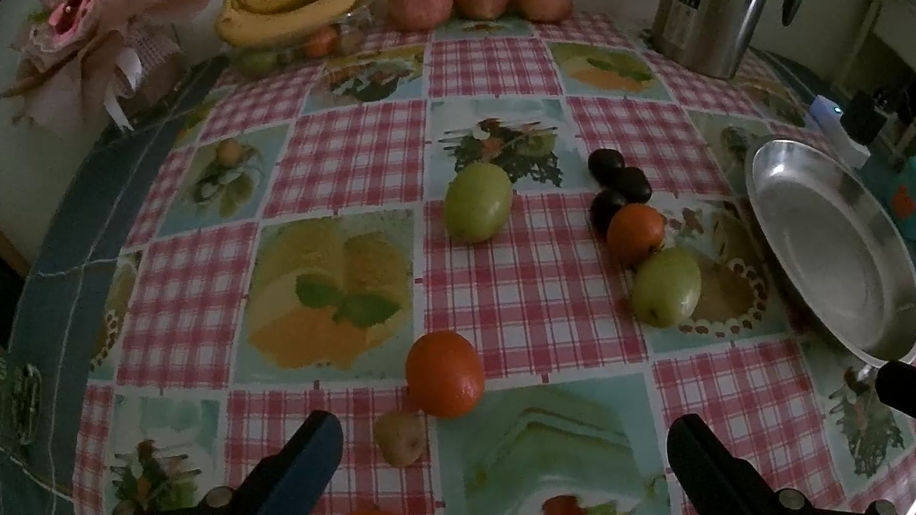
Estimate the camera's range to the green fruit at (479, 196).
21.5 centimetres
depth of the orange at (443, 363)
16.8 centimetres
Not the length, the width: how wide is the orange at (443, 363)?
3.5 centimetres
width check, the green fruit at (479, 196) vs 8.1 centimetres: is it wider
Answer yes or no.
no
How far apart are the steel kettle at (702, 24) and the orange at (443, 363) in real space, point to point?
46.3 centimetres
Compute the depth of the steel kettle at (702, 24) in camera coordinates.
32.9 centimetres
